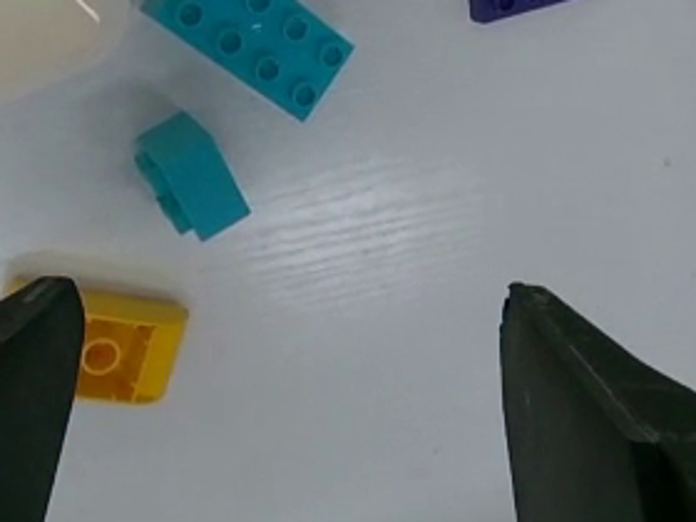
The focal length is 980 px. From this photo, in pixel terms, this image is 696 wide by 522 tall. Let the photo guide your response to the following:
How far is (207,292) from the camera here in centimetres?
35.9

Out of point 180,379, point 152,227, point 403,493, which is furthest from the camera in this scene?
point 403,493

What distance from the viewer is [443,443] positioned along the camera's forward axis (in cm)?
43.6

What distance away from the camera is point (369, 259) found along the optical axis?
38.4 cm

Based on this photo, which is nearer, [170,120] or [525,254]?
[170,120]

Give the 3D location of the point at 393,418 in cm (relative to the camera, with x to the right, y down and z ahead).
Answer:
(1.9, 6.6, 41.9)

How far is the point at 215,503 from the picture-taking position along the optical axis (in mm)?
395

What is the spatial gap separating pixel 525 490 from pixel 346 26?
0.805 feet

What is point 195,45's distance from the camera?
30.3 cm

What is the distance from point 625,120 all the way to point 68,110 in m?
0.231

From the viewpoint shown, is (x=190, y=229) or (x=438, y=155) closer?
(x=190, y=229)

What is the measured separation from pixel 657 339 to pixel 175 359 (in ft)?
0.791

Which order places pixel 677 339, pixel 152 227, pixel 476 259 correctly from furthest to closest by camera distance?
pixel 677 339
pixel 476 259
pixel 152 227

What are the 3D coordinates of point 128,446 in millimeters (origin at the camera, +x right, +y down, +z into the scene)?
(-83, 69, 369)

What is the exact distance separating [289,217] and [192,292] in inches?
1.76

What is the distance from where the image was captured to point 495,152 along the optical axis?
39.1 cm

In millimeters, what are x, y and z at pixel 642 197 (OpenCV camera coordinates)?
(129, -28, 432)

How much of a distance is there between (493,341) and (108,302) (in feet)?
0.569

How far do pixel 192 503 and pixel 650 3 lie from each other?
0.272 m

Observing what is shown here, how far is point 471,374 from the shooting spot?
16.84 inches

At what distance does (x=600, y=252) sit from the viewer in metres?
0.433

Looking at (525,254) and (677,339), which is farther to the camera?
(677,339)

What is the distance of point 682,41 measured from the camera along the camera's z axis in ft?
1.343
